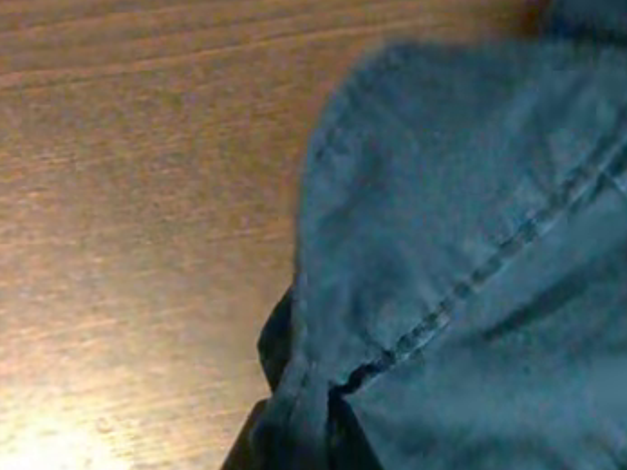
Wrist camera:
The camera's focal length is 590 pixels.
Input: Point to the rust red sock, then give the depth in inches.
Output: I don't see the rust red sock anywhere in the frame.
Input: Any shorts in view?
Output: yes
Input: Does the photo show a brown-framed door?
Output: no
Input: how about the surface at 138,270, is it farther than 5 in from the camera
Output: yes
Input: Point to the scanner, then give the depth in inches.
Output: I don't see the scanner anywhere in the frame.
